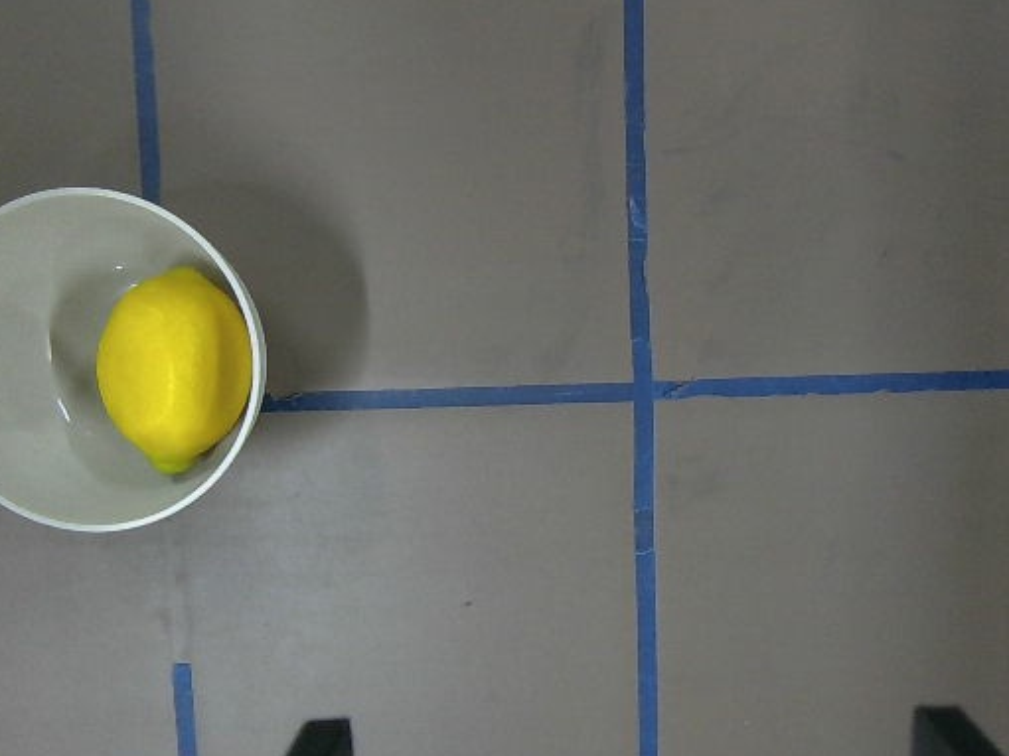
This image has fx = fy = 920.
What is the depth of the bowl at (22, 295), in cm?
40.4
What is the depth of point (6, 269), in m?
0.420
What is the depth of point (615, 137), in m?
0.457
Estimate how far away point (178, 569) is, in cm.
48.2
